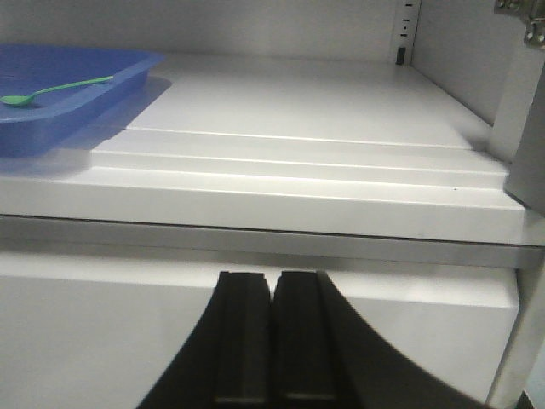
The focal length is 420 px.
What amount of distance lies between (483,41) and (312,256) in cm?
26.3

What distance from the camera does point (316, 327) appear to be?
0.289ft

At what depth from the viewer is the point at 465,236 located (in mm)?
241

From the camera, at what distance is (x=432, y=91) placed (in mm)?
474

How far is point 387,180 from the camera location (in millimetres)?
254

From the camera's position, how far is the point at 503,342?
0.271 metres

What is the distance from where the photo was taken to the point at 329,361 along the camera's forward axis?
0.256 feet

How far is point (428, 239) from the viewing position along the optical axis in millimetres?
246

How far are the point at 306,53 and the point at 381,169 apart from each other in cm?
39.5

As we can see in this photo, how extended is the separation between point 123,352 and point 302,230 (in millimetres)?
149

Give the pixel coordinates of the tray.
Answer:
(77, 72)

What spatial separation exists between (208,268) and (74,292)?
0.275ft

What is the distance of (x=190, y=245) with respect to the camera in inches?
9.93

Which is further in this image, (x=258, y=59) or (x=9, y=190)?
(x=258, y=59)

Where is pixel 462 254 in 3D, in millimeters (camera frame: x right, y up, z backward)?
(113, -37, -249)

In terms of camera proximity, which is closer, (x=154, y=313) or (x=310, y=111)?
(x=154, y=313)

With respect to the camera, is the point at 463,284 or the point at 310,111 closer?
the point at 463,284

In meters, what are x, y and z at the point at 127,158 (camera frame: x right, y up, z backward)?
(-0.089, 0.021, -0.260)
